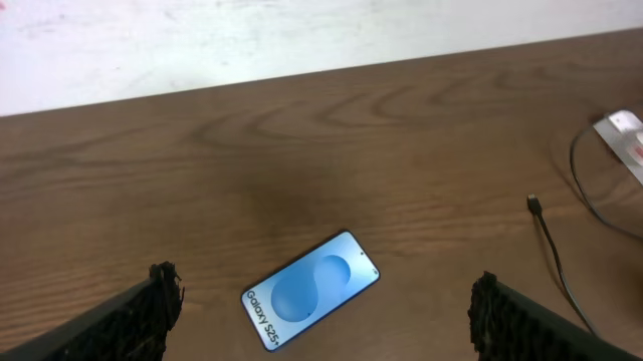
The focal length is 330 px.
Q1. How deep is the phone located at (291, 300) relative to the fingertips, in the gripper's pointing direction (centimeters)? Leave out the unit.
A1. 20.8

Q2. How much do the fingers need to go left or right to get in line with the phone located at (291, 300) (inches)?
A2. 1.4 left

